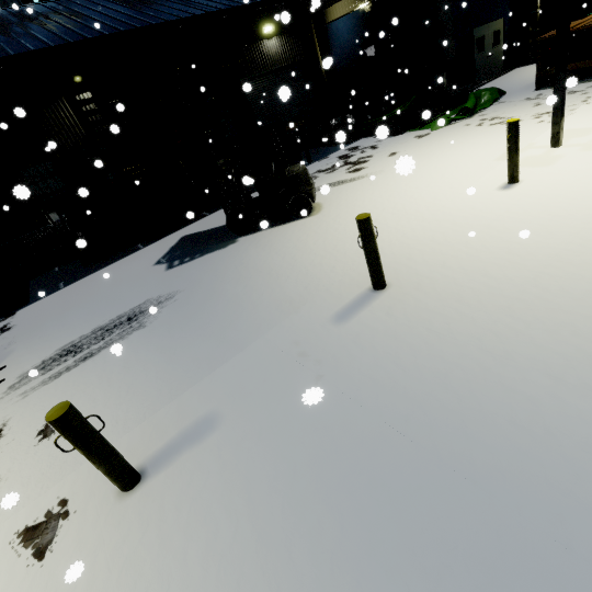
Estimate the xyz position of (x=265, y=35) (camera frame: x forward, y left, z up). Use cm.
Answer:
(1829, 154, 1364)

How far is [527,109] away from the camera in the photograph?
37.4 ft

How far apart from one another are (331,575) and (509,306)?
329 cm

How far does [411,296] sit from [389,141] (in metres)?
11.0

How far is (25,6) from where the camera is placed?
515 inches

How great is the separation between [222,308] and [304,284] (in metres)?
1.60

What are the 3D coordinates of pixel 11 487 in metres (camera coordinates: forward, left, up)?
(4.51, 3.47, -2.34)

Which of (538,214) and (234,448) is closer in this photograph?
(234,448)

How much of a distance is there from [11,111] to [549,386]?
61.0 feet

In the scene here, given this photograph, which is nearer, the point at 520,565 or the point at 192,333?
the point at 520,565

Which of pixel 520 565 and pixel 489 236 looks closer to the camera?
pixel 520 565

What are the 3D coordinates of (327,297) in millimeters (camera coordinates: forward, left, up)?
(5443, -497, -23)

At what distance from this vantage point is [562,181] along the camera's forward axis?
6.13m

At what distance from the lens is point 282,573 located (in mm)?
2584

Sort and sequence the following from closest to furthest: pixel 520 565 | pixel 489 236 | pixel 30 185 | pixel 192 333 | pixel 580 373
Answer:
pixel 520 565 < pixel 580 373 < pixel 489 236 < pixel 192 333 < pixel 30 185

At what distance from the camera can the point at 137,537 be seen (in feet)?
10.5

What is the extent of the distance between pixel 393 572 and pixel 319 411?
152 cm

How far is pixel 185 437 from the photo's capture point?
402 cm

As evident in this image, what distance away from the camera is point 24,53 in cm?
907

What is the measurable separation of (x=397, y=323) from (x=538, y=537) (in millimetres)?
2514

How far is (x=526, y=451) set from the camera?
268 cm

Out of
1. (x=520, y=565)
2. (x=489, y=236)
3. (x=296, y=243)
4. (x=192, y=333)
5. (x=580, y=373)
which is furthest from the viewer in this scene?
(x=296, y=243)

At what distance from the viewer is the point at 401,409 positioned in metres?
3.36
